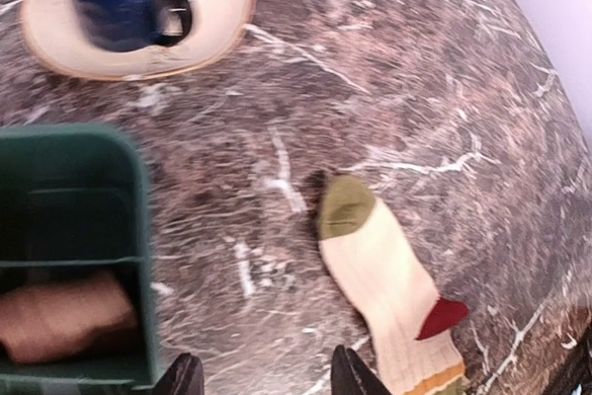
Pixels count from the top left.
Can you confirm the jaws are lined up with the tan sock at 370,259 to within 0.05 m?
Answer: no
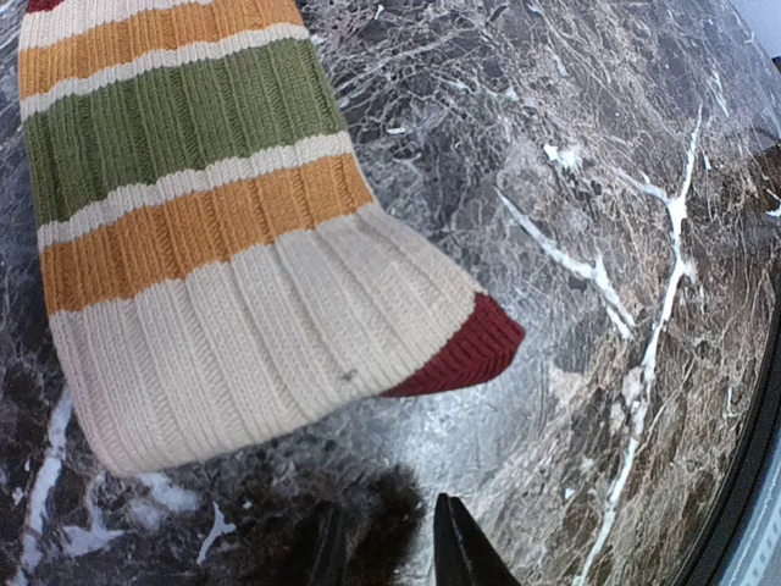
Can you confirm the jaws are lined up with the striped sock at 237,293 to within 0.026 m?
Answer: no
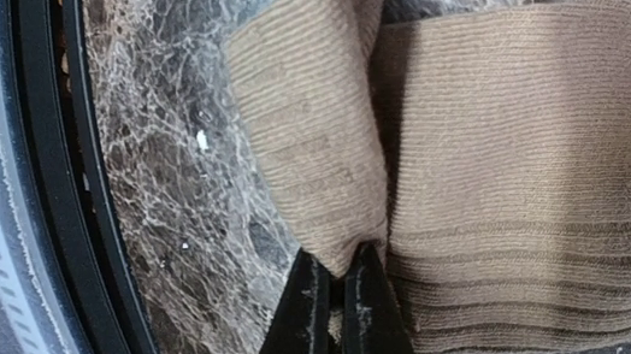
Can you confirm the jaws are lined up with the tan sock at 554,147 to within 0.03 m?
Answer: no
